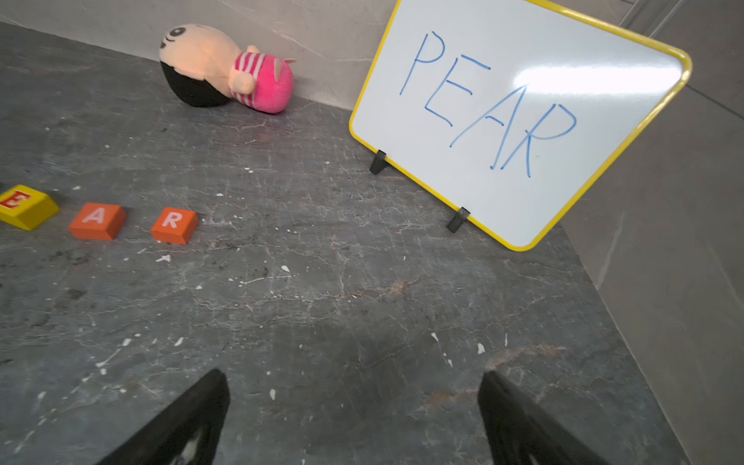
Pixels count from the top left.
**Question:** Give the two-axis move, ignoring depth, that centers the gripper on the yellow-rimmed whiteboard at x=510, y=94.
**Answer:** 16.7 centimeters right and 8.7 centimeters up

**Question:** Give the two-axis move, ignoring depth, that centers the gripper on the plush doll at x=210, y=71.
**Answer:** 20.4 centimeters left and 11.2 centimeters up

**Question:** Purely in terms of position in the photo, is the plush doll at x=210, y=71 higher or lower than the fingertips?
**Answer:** higher

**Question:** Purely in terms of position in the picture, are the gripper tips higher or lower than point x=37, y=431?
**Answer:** higher

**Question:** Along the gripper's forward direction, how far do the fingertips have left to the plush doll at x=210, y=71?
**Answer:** about 34.2 centimeters

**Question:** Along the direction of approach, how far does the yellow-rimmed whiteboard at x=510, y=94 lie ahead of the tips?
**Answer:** about 26.3 centimeters

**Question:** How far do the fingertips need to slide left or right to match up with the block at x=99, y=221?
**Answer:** 24.1 centimeters left

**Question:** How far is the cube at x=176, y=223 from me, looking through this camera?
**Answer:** about 25.5 centimeters

